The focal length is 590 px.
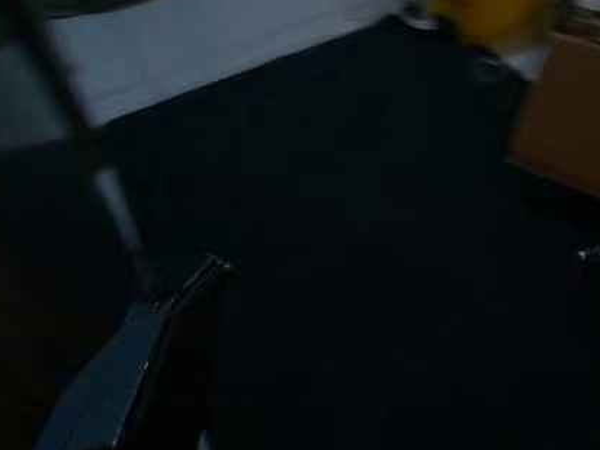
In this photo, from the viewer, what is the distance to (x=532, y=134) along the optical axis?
0.962 meters

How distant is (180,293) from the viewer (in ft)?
0.291

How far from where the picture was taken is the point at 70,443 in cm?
7.2

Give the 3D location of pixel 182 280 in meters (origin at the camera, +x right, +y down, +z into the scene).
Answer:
(-0.018, 0.009, 0.095)

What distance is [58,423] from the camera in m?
0.076

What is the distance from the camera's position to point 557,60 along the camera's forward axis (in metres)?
0.886

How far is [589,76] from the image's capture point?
868 mm

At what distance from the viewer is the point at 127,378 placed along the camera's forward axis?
78mm

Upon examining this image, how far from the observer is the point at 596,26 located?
854mm

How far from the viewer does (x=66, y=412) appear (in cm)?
7.7

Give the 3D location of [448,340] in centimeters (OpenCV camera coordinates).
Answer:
(22.5, 17.5, 89.3)
